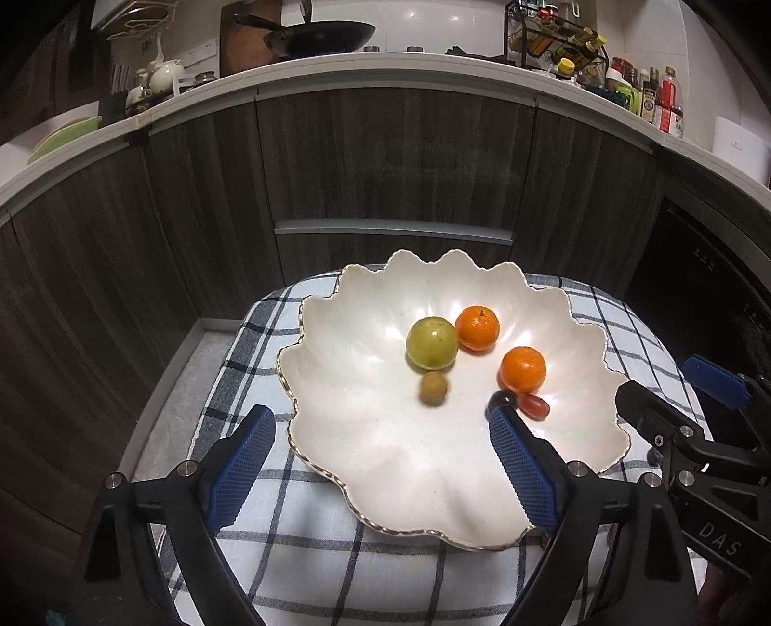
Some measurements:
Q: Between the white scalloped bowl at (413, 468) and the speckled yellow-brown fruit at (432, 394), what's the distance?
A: 0.065m
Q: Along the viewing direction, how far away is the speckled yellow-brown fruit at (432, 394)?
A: 0.241m
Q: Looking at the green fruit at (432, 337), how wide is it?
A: 0.046m
